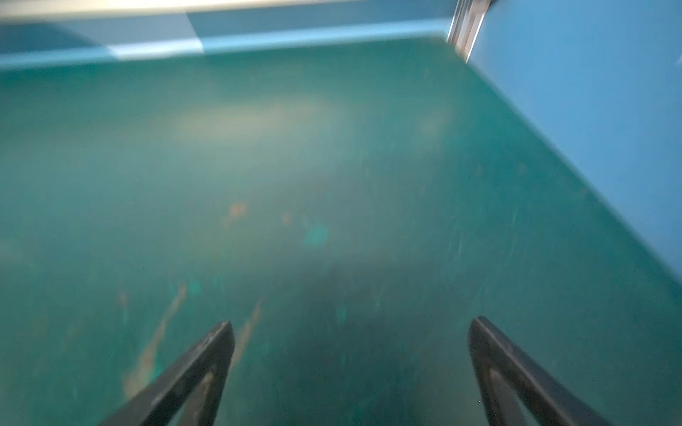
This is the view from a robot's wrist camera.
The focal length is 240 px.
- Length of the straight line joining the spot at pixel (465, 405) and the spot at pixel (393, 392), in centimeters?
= 4
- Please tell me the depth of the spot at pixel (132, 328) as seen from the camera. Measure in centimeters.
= 14
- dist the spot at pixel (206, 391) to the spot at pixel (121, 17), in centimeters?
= 45
